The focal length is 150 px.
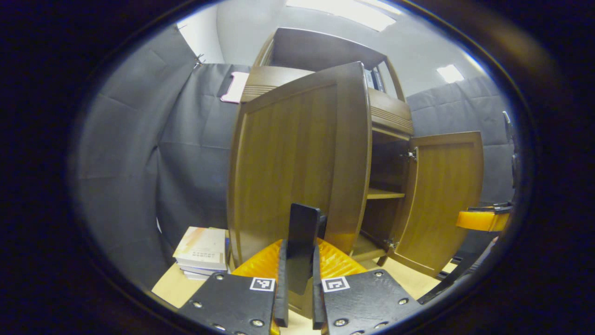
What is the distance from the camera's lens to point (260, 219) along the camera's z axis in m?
0.22

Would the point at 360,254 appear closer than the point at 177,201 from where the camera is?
Yes

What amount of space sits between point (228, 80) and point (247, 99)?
0.79 metres

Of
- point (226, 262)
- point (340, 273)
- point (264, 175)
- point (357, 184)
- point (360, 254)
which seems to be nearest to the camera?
point (340, 273)

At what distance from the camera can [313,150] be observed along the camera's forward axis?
0.17 meters

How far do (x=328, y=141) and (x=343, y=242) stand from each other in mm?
125

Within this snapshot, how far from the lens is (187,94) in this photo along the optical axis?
0.71 m

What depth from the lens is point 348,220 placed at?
132 mm

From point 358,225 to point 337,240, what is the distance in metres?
0.03

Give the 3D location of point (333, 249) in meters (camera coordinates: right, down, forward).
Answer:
(0.035, 0.083, 0.117)

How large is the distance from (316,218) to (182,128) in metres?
1.03

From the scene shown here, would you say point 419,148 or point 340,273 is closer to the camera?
point 340,273

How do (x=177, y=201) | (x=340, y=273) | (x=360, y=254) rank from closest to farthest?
(x=340, y=273)
(x=360, y=254)
(x=177, y=201)

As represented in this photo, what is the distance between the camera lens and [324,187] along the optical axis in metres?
0.16

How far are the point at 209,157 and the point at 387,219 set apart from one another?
1.01 meters

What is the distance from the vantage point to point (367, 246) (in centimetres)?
53.4

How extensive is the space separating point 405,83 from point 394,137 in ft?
1.69

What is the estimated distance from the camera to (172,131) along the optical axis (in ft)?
2.29

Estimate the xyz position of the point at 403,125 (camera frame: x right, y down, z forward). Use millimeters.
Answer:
(382, -181, 410)

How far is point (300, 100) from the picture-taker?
19.2cm

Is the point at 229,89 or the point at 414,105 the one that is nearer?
the point at 414,105

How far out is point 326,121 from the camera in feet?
0.53

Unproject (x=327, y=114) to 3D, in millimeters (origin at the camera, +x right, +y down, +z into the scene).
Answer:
(37, -74, 161)
